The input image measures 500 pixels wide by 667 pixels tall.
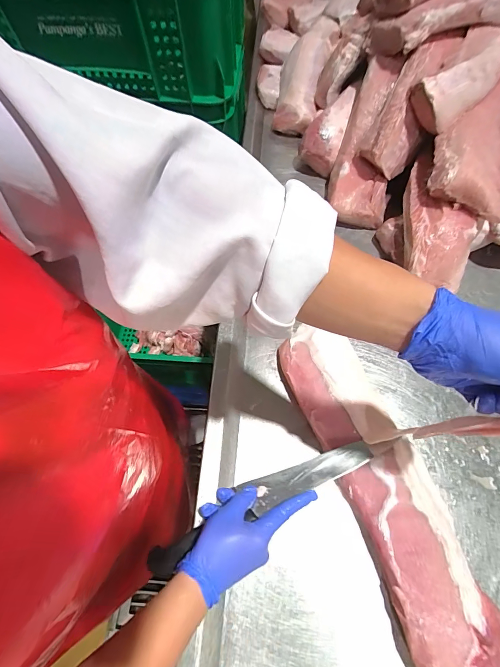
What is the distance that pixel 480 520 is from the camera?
476 mm

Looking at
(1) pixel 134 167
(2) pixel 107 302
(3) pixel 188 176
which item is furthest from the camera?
(2) pixel 107 302

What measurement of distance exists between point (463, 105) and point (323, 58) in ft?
1.424

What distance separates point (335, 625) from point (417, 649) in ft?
0.300

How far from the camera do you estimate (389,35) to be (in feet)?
2.102

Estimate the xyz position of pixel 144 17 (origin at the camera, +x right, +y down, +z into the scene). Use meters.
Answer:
(-0.176, -0.530, 0.532)

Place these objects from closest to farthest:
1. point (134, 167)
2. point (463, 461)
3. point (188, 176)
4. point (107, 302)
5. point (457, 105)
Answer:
1. point (134, 167)
2. point (188, 176)
3. point (107, 302)
4. point (463, 461)
5. point (457, 105)

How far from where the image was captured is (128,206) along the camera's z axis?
8.21 inches

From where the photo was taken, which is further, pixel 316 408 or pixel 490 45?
pixel 490 45

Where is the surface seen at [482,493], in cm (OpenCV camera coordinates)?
(33.8, 23.1, 49.0)

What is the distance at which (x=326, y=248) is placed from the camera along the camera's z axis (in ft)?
0.785

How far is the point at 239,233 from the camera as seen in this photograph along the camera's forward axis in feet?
0.777

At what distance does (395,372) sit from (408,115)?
0.517 meters

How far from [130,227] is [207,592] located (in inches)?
14.44

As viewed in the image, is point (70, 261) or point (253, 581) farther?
point (253, 581)

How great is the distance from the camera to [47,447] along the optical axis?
223 mm

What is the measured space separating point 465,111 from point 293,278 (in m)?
0.652

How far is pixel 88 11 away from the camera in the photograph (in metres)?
0.531

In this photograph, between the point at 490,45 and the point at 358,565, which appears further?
the point at 490,45

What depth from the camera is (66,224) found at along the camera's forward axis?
232 mm

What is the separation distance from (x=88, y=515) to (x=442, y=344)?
0.292 m

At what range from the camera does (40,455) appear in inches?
8.54

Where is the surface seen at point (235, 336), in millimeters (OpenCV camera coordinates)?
(-25, 3, 586)
